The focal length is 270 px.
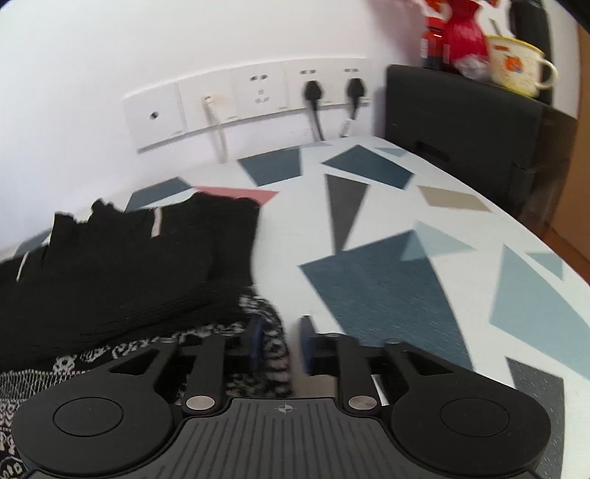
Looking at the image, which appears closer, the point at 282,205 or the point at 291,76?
the point at 282,205

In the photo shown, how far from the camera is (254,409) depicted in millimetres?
56

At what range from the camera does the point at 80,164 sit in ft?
1.17

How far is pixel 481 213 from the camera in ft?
0.85

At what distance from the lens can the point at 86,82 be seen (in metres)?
0.29

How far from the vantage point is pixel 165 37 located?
0.29 metres

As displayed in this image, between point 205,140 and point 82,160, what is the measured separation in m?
0.22

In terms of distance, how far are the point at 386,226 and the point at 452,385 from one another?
221 millimetres

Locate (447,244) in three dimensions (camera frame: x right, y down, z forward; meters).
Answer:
(0.159, -0.013, 0.229)

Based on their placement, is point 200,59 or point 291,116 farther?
point 291,116

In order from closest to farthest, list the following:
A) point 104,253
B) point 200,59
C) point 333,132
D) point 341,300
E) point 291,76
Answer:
1. point 341,300
2. point 104,253
3. point 200,59
4. point 291,76
5. point 333,132

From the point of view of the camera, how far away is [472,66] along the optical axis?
0.27m

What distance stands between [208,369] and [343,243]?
7.80 inches

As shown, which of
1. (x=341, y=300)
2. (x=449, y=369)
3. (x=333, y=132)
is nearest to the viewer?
(x=449, y=369)

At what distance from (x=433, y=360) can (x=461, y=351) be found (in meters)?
0.11

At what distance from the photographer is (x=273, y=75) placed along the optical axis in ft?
1.25

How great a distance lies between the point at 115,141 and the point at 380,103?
491mm

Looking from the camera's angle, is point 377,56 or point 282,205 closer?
point 282,205

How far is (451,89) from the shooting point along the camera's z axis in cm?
28.4

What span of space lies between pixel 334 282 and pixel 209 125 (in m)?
0.34

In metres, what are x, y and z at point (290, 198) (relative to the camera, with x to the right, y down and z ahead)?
(0.011, -0.070, 0.320)

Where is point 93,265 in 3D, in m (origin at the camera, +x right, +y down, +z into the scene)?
(-0.186, 0.007, 0.230)

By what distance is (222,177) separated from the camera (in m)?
0.39
